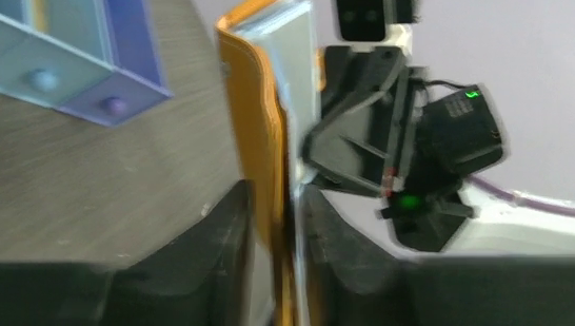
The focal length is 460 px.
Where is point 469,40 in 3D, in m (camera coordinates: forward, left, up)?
(0.736, -0.298, 0.201)

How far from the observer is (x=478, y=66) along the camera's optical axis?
0.745 meters

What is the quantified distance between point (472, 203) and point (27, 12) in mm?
400

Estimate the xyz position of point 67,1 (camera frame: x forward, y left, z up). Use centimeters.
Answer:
(40.7, 20.3, 14.9)

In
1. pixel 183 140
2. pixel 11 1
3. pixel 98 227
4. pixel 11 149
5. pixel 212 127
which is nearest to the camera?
pixel 11 1

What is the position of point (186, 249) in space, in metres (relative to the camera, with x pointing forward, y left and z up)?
(0.089, 0.019, -0.017)

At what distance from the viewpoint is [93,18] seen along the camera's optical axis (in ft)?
1.273

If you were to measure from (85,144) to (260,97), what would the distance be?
34.5cm

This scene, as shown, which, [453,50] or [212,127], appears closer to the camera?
[212,127]

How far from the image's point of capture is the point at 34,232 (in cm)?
33.6

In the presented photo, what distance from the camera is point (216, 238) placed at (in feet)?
0.307

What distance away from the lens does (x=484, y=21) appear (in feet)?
2.375

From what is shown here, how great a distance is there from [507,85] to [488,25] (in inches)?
4.09

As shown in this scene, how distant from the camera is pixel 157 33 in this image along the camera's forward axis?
62.6cm

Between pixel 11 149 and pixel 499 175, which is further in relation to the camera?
pixel 499 175

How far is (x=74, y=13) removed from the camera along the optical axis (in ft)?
1.314

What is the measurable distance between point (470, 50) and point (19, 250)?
69.0cm

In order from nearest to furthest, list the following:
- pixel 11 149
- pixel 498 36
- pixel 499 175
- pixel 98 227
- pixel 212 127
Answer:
pixel 11 149 < pixel 98 227 < pixel 212 127 < pixel 498 36 < pixel 499 175

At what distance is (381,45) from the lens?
1.007 feet

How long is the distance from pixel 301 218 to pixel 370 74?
20.1 cm

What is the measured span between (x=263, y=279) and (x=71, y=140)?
12.39 inches

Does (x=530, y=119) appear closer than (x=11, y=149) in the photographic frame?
No

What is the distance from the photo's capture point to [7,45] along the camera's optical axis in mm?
306
